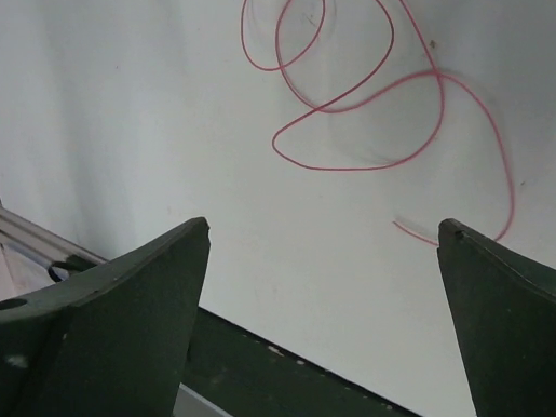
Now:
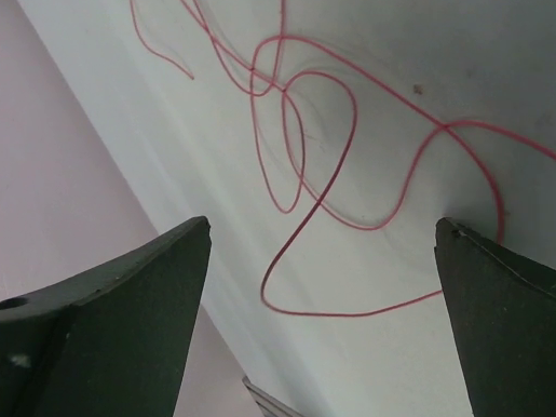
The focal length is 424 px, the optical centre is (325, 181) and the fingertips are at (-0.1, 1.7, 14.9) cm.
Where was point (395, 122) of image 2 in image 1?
[402, 53]
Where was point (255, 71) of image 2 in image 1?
out of view
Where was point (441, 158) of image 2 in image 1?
[418, 90]
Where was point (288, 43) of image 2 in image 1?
out of view
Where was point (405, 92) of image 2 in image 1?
[425, 40]
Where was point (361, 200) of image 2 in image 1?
[325, 88]
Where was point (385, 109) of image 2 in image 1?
[401, 42]
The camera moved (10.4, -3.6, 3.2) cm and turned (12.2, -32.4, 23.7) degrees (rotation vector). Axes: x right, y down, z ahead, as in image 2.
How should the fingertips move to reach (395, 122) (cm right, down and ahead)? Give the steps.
Same point in image 1: (402, 53)
Lens distortion: small
With the camera's turn undone = (402, 53) rotated by (-12.2, 32.4, -23.7) degrees = (631, 45)
Disparity in x = 631 − 395 = 236 px
Pixels from centre = 631 − 325 = 306 px
Depth = (focal length × move right − pixels from centre × move ahead) ÷ disparity = (424 × 10.4 − 306 × 3.2) ÷ 236 = (4409.6 − 979.2) ÷ 236 = 3430.4 ÷ 236 = 14.5 cm
Right of the camera = (x − centre x) × depth ÷ focal length = (395 − 325) × 14.5 ÷ 424 = 2.4 cm
Down from the camera = (y − centre y) × depth ÷ focal length = (122 − 181) × 14.5 ÷ 424 = -2.0 cm
Offset = (right, down, depth) − fingertips = (2.4, -2.0, 14.5) − (-0.1, 1.7, 14.9) = (2.5, -3.7, -0.4) cm
Is that point where the fingertips would close? no
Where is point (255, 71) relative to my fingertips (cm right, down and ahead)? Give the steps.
Same point in image 1: out of view, so can't triangulate
Estimated depth ≈ 20.2 cm
Right of the camera = (x − centre x) × depth ÷ focal length = (255 − 325) × 20.2 ÷ 424 = -3.3 cm
Down from the camera = (y − centre y) × depth ÷ focal length = (71 − 181) × 20.2 ÷ 424 = -5.2 cm
Offset = (right, down, depth) − fingertips = (-3.3, -5.2, 20.2) − (-0.1, 1.7, 14.9) = (-3.2, -6.9, 5.3) cm
Is that point where the fingertips would close? no
